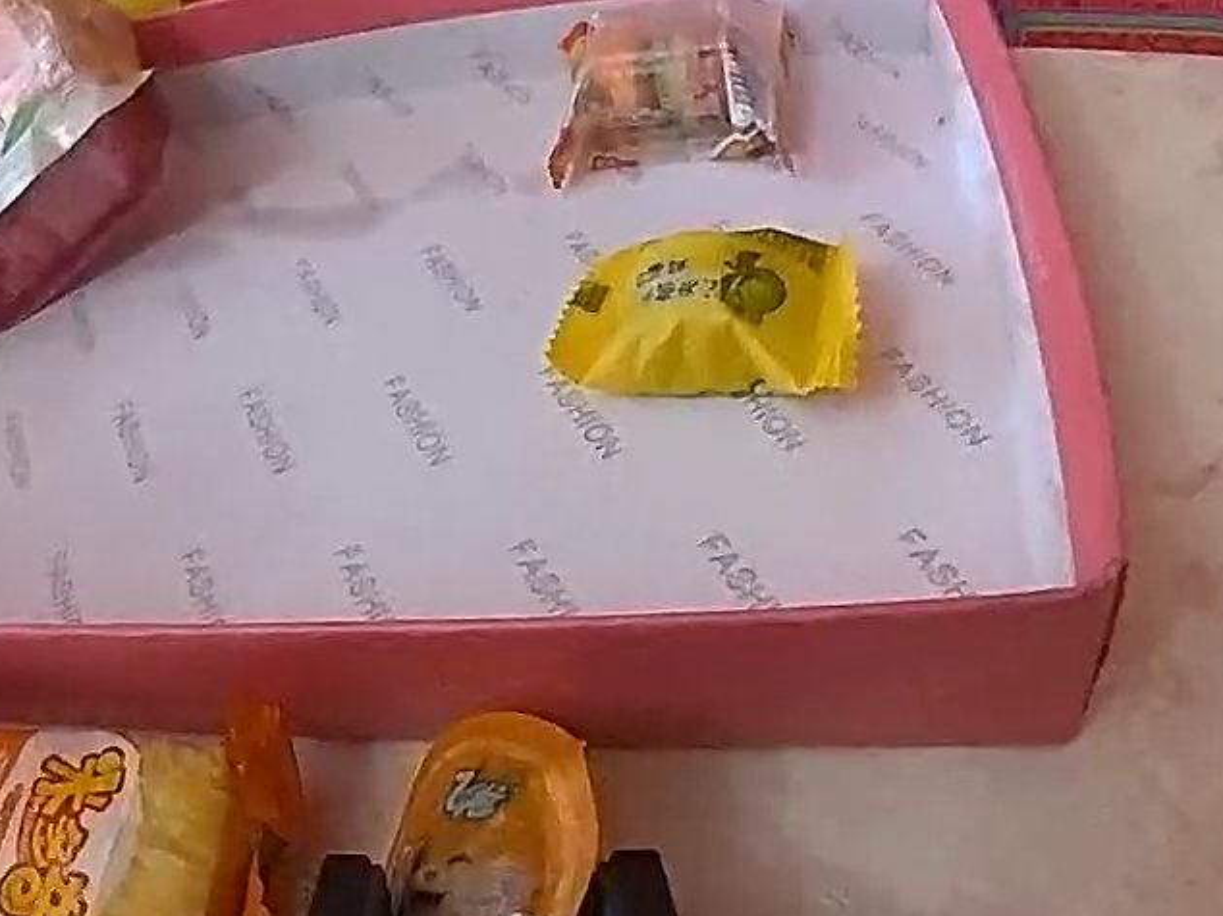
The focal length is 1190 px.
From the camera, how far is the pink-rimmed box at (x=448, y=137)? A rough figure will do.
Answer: about 9 inches
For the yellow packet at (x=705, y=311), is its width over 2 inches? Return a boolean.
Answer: false
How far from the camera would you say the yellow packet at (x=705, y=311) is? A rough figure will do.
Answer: about 6 inches
